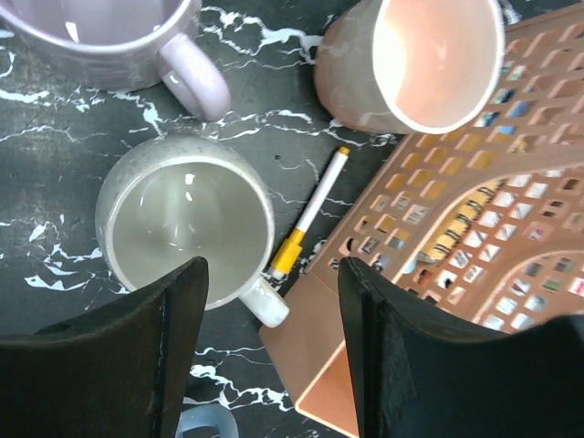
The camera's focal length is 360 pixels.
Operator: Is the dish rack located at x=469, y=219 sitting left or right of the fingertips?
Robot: right
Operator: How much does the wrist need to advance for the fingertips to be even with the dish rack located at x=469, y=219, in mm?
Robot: 71
